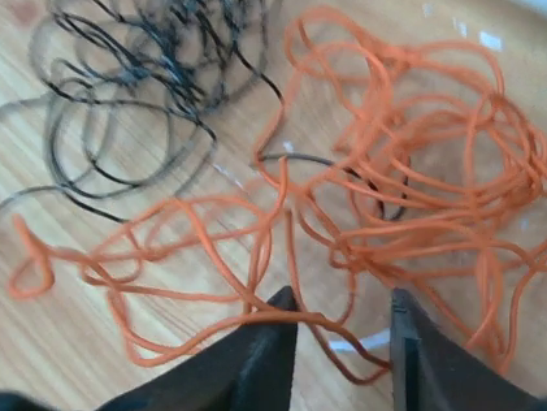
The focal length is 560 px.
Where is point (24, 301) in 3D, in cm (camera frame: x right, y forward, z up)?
(-8.9, 21.8, -3.5)

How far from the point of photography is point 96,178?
0.224 m

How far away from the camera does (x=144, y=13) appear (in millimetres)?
242

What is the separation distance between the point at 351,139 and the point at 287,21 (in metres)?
0.057

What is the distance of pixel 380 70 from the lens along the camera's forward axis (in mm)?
192

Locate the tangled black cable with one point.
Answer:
(147, 65)

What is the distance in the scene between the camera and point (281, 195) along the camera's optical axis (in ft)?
0.634

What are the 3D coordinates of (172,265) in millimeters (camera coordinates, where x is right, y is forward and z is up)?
(-34, 201, -21)

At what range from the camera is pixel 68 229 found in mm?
221

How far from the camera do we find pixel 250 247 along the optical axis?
0.631 feet

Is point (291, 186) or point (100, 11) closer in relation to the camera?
point (291, 186)

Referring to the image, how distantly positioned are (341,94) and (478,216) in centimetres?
6.7

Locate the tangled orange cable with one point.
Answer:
(433, 208)

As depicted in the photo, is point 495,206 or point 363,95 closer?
point 495,206

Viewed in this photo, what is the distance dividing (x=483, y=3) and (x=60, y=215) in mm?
173

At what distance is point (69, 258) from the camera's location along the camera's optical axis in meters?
0.216

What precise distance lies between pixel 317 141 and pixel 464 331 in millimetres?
82

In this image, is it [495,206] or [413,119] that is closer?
[495,206]

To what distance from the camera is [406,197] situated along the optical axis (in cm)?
17.4
